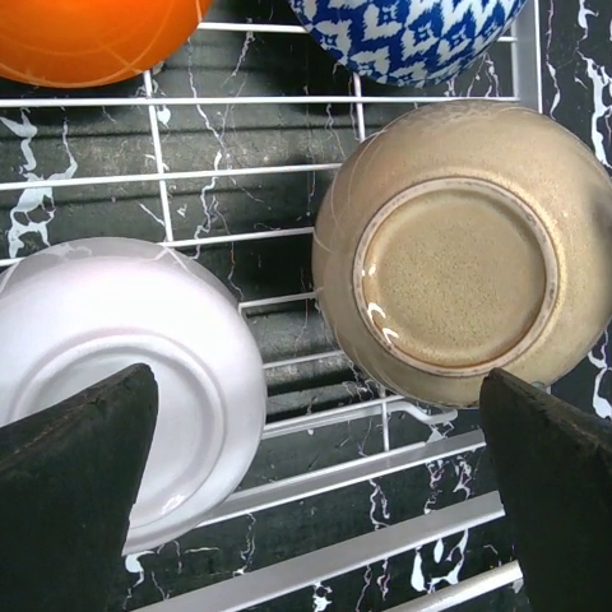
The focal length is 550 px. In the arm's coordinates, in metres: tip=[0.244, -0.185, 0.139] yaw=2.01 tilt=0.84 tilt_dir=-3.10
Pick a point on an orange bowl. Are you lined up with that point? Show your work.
Orange bowl: pixel (51, 43)
Spot straight below the gripper: (215, 319)
Error right in the picture ≈ -0.064 m
Error up in the picture ≈ 0.097 m
Picture right, in the arm's axes = (cos(yaw), sin(yaw)) = (cos(2.01), sin(2.01)) = (-0.425, 0.905)
Picture up, in the arm's axes = (-sin(yaw), cos(yaw)) = (-0.905, -0.425)
Move = error right × picture right + error up × picture up = -0.064 × (-0.425, 0.905) + 0.097 × (-0.905, -0.425) = (-0.061, -0.099) m
Goal = tip + move = (0.244, -0.185) + (-0.061, -0.099) = (0.183, -0.284) m
Length of the move = √((-0.061)² + (-0.099)²) = 0.116 m
Lined up (within 0.02 m)? 0.116 ≥ 0.02, so no
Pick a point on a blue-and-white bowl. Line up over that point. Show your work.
Blue-and-white bowl: pixel (404, 41)
Spot straight below the gripper: (215, 319)
Error right in the picture ≈ 0.055 m
Error up in the picture ≈ 0.110 m
Picture right, in the arm's axes = (cos(yaw), sin(yaw)) = (cos(2.01), sin(2.01)) = (-0.425, 0.905)
Picture up, in the arm's axes = (-sin(yaw), cos(yaw)) = (-0.905, -0.425)
Move = error right × picture right + error up × picture up = 0.055 × (-0.425, 0.905) + 0.110 × (-0.905, -0.425) = (-0.123, 0.003) m
Goal = tip + move = (0.244, -0.185) + (-0.123, 0.003) = (0.121, -0.182) m
Length of the move = √((-0.123)² + 0.003²) = 0.123 m
Lined up before moving (within 0.02 m)? 0.123 ≥ 0.02, so no
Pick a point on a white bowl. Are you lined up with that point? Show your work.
White bowl: pixel (103, 305)
Spot straight below the gripper: (215, 319)
Error right in the picture ≈ -0.052 m
Error up in the picture ≈ 0.019 m
Picture right, in the arm's axes = (cos(yaw), sin(yaw)) = (cos(2.01), sin(2.01)) = (-0.425, 0.905)
Picture up, in the arm's axes = (-sin(yaw), cos(yaw)) = (-0.905, -0.425)
Move = error right × picture right + error up × picture up = -0.052 × (-0.425, 0.905) + 0.019 × (-0.905, -0.425) = (0.005, -0.055) m
Goal = tip + move = (0.244, -0.185) + (0.005, -0.055) = (0.249, -0.240) m
Length of the move = √(0.005² + (-0.055)²) = 0.055 m
Lined up (within 0.02 m)? 0.055 ≥ 0.02, so no
